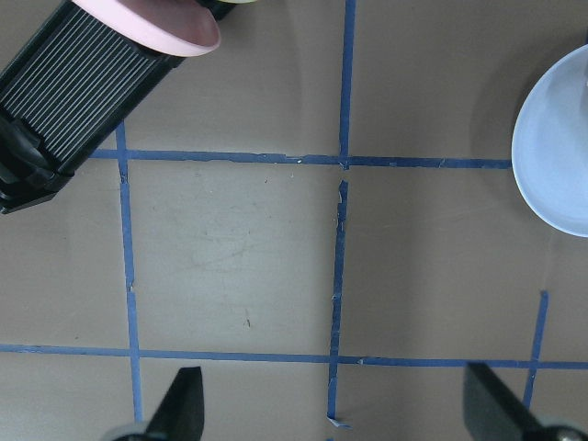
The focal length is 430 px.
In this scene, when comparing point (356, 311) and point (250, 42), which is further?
point (356, 311)

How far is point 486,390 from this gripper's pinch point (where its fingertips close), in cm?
5.6

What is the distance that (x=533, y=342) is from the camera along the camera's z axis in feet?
1.64

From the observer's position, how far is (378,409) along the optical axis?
0.52m

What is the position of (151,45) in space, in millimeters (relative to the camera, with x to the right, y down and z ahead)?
(-101, -123, 297)

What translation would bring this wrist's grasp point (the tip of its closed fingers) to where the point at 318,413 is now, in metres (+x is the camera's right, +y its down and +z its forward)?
(0.015, 0.179, 0.365)

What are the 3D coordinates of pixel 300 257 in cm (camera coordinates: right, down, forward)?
(0.5, 4.0, 48.0)

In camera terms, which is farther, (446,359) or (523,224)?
(446,359)

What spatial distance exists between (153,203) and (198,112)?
11.1cm

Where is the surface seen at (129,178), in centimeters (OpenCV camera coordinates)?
(-18.1, -4.7, 46.1)

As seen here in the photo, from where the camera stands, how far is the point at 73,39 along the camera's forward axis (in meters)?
0.41

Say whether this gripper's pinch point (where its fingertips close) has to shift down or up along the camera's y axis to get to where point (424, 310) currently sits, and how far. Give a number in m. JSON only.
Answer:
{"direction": "down", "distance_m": 0.044}

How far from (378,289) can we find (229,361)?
0.20m

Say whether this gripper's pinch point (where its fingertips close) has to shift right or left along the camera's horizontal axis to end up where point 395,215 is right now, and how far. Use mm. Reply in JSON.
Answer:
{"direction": "right", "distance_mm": 96}

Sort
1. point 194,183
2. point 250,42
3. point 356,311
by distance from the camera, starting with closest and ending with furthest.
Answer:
1. point 250,42
2. point 194,183
3. point 356,311

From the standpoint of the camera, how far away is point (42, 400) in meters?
0.53

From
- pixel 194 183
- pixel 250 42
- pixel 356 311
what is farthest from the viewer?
pixel 356 311

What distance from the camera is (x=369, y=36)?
0.43 m

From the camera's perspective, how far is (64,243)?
1.570ft

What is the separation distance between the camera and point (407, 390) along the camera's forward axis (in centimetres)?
51.7

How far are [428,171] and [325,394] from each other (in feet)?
0.96

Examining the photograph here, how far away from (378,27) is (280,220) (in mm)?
222

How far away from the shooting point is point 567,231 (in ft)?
1.45

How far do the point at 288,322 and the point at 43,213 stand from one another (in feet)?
0.99

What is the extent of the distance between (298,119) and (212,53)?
0.11 metres

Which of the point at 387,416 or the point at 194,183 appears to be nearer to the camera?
the point at 194,183

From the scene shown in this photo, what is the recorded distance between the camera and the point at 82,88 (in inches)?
16.58
